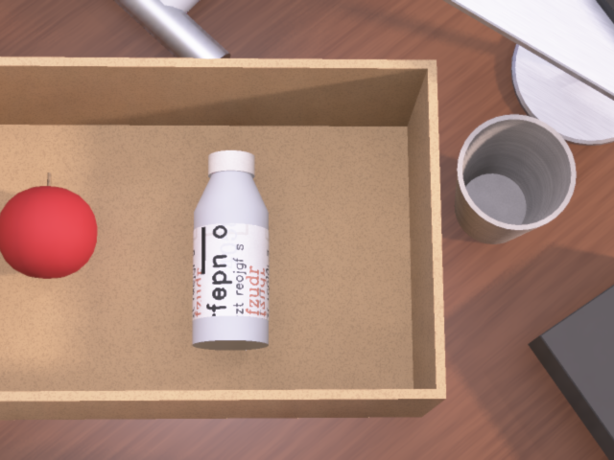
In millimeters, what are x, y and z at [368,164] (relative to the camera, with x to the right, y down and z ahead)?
(41, -44, 918)

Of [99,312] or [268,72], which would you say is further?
[99,312]

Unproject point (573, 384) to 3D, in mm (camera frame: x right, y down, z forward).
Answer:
(166, 97, 854)

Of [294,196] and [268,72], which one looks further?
[294,196]

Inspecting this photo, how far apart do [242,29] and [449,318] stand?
9.53 inches

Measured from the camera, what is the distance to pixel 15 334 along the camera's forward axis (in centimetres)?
88.5

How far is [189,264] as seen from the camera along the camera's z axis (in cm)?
89.9

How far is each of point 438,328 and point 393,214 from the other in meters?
0.151

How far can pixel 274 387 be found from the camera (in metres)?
0.883

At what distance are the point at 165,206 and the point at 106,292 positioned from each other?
0.225 ft

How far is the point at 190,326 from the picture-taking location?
2.921 ft

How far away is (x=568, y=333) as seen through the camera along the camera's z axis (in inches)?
33.82

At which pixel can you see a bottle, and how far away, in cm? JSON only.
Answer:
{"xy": [230, 258], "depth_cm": 85.2}

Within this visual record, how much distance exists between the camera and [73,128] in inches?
36.09

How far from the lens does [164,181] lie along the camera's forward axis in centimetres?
91.1

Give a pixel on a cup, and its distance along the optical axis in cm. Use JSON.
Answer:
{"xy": [512, 178], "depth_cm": 91.5}

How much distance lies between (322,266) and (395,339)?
67 millimetres

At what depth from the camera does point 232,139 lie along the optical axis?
919mm
